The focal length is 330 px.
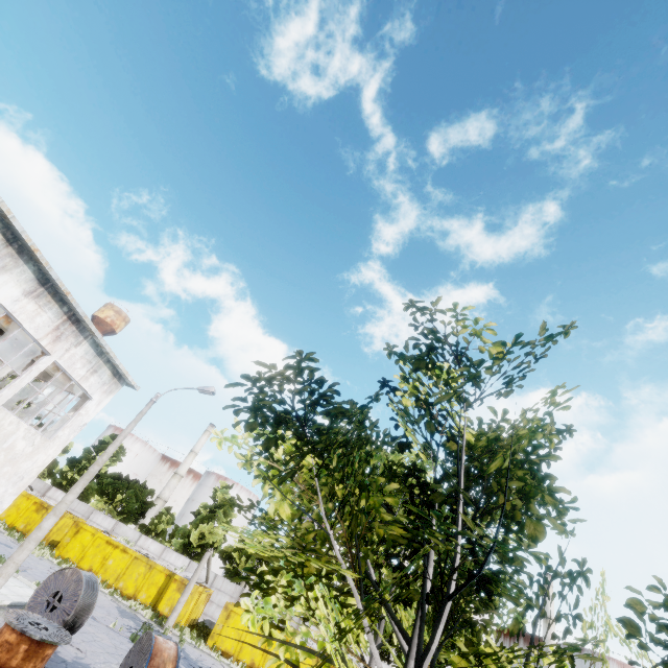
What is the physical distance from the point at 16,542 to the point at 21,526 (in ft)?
10.6

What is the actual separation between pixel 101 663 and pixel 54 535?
897 inches

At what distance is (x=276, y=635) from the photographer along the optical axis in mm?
3695

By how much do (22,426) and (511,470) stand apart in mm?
19685

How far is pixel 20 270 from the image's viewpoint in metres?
13.1

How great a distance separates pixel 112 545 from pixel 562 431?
3338cm

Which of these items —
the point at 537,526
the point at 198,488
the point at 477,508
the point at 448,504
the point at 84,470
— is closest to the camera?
the point at 537,526

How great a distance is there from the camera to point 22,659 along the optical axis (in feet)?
29.7

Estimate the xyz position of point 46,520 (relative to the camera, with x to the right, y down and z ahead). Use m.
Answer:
(-10.92, 7.08, 12.69)

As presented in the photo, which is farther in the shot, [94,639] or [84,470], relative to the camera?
[84,470]

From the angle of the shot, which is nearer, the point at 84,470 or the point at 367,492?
the point at 367,492

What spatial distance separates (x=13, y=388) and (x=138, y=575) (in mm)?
19513

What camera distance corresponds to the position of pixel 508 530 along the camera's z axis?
5562mm

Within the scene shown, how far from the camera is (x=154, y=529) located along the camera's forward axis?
41969 millimetres

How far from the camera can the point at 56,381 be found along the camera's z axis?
64.5 feet

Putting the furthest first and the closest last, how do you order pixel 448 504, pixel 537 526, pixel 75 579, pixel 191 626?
pixel 191 626, pixel 75 579, pixel 448 504, pixel 537 526

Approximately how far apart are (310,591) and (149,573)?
29.5m

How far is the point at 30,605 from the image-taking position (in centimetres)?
1194

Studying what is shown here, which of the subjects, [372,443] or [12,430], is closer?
[372,443]

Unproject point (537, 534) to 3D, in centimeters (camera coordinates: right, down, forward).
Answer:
(199, 197, 327)

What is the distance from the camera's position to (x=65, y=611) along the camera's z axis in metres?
11.6

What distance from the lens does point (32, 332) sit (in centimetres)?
1424

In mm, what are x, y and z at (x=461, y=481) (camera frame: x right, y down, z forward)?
(1414, 1633, 3693)
